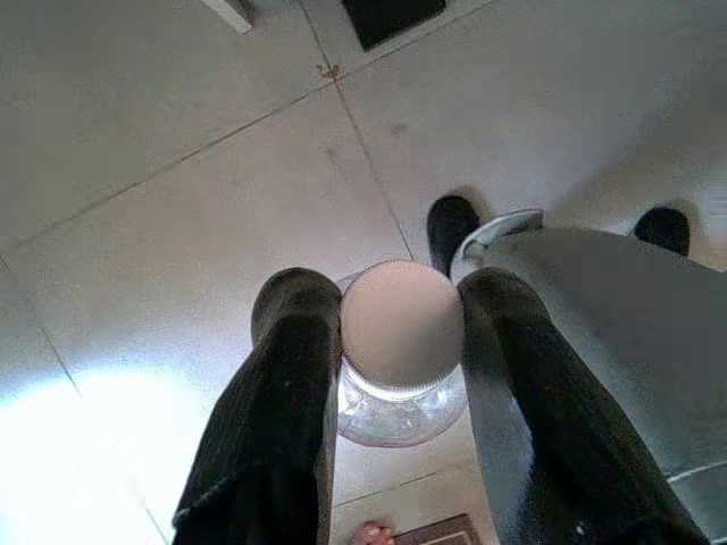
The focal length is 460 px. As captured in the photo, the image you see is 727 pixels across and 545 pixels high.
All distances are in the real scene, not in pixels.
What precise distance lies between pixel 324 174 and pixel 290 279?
544 mm

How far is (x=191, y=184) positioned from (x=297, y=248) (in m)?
0.17

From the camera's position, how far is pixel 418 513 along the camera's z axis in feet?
2.38

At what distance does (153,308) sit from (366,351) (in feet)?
2.25

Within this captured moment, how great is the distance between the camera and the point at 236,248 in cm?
64.8

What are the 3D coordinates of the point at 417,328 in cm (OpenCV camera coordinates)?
(1.0, 1.2, 9.3)

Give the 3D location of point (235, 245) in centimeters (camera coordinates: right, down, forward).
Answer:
(-18.3, -3.5, 64.7)

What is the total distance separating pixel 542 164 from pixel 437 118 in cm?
15.0

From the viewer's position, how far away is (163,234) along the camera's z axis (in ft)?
2.19

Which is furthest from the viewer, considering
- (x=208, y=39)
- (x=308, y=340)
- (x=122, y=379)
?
(x=122, y=379)

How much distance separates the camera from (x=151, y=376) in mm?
724

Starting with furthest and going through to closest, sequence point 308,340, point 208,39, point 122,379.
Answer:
point 122,379
point 208,39
point 308,340

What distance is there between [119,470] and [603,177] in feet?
2.87

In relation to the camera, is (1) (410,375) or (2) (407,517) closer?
(1) (410,375)

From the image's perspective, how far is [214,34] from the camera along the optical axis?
61.0 centimetres

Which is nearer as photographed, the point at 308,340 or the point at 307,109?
the point at 308,340

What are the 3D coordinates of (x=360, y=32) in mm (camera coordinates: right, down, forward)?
(-8, -301, 585)

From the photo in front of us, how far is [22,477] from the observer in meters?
0.81

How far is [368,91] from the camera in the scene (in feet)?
2.01

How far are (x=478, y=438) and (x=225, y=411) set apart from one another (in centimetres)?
4.9

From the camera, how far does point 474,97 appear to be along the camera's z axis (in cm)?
60.0

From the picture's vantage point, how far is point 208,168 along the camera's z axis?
0.65 metres

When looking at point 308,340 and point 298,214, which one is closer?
point 308,340
